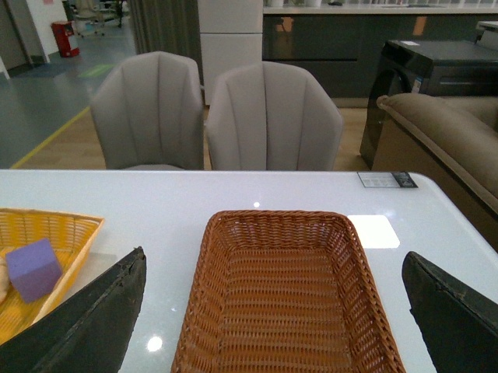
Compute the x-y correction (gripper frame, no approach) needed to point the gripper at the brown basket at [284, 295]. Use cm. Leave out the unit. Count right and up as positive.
+4.6, -31.0
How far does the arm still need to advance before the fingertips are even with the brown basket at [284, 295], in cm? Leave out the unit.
25.6
